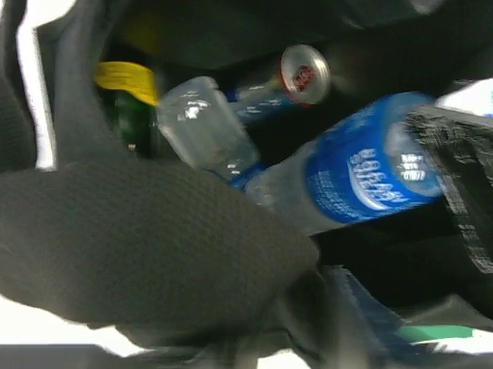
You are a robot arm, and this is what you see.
Estimate how far the red-and-silver can at pixel (x=297, y=80) lies from the bag at pixel (x=146, y=248) in the physical scene. (Unit: millimetres)
Answer:
~279 mm
What depth would a depth sensor at the camera report for the red-and-silver can (millimetres)?
Answer:
~323 mm
What would you say the width of the red-and-silver can is (millimetres)?
Answer:
~41 mm
Let me know the length of the red-and-silver can. (Unit: millimetres)
Answer:
~96 mm
